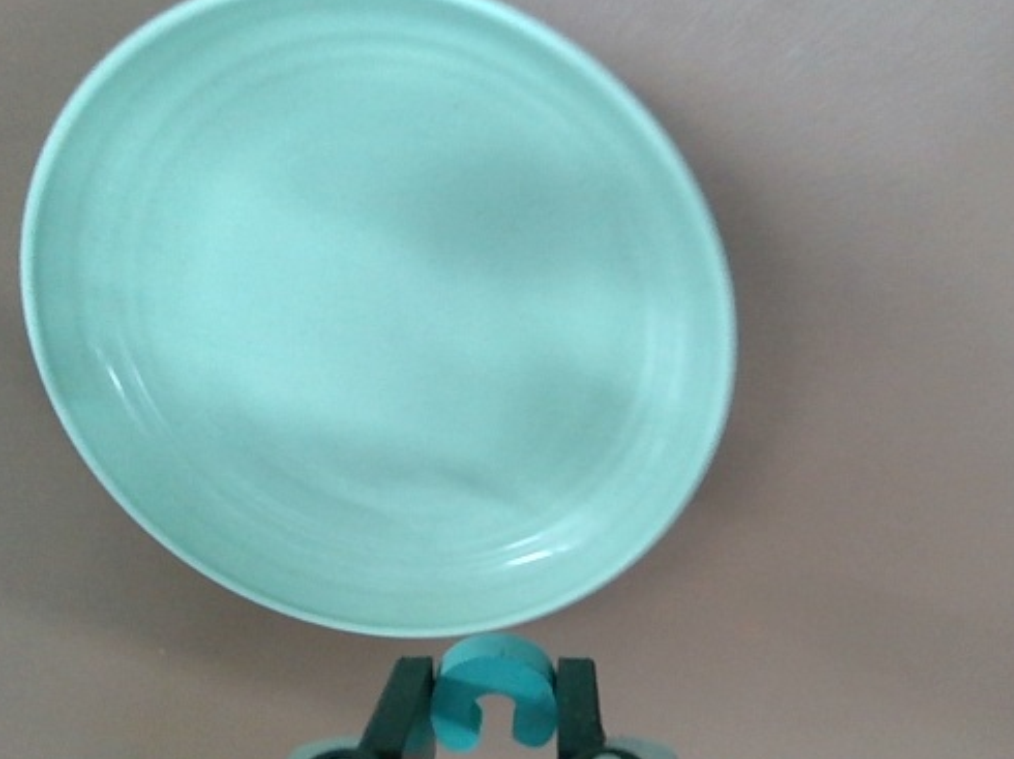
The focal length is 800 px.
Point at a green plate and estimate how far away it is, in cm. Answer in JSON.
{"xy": [371, 298], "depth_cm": 23.7}
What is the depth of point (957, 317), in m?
0.238
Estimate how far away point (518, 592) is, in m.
0.261
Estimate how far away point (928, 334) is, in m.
0.240
